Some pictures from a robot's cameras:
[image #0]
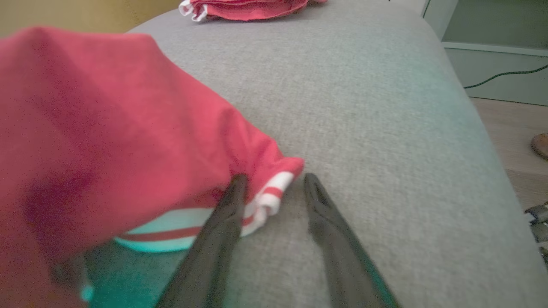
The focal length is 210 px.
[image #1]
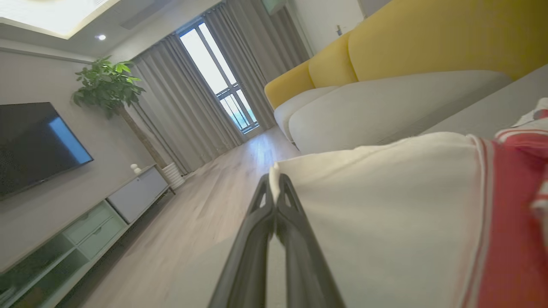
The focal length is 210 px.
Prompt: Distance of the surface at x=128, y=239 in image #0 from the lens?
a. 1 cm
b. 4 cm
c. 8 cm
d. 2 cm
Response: c

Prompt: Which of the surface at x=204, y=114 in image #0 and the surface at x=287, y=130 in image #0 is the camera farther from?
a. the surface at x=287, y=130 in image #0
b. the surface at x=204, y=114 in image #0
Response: a

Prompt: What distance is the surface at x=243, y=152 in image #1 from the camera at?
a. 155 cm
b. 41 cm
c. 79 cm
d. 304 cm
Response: d

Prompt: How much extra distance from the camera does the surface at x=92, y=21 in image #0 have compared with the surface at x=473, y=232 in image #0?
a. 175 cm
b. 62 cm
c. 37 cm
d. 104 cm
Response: c

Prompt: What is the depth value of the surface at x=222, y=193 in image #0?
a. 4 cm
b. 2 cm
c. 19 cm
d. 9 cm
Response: d

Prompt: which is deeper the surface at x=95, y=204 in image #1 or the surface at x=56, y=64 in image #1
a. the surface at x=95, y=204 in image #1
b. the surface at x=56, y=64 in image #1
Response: b

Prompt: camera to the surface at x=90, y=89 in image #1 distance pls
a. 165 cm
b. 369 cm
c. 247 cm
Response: c

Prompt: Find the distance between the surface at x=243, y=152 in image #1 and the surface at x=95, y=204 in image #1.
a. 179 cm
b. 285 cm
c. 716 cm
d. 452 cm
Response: a

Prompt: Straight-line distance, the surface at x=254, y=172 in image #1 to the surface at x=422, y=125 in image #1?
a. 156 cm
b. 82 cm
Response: a

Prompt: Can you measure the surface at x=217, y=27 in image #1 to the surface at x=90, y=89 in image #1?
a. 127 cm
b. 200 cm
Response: b

